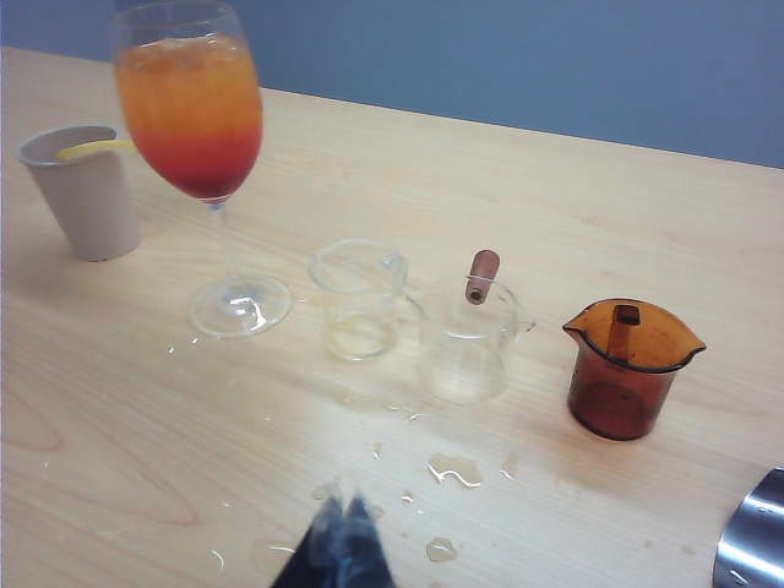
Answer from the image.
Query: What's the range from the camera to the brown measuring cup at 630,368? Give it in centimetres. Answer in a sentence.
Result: From the lens, the brown measuring cup at 630,368 is about 28.0 centimetres away.
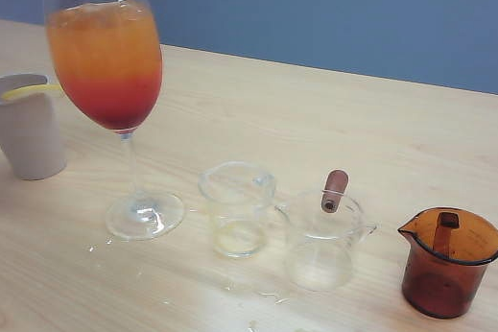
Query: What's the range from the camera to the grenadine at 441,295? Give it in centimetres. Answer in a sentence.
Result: From the lens, the grenadine at 441,295 is about 30.1 centimetres away.
